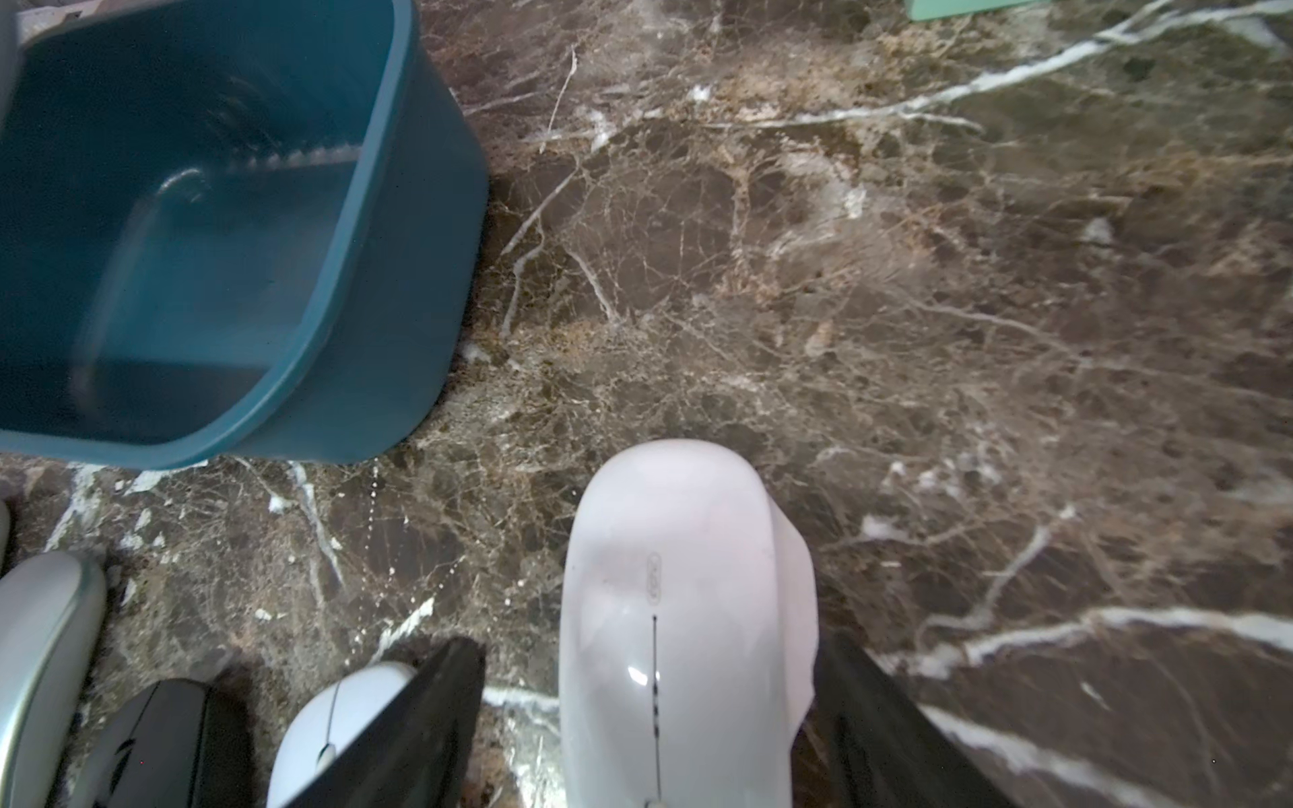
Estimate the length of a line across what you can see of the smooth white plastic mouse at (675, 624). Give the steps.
Actual span ≈ 6.5 cm
Edges: (561, 624), (816, 624)
Span in the image = 816 - 561 = 255 px
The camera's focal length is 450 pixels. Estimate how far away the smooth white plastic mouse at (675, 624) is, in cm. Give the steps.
Distance from the camera = focal length × actual span / span in the image = 450 × 6.5 / 255 = 11.5 cm
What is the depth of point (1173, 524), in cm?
11.3
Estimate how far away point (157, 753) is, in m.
0.144
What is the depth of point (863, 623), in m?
0.124
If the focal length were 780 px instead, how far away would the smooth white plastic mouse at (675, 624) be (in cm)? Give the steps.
Distance from the camera = focal length × actual span / span in the image = 780 × 6.5 / 255 = 19.9 cm
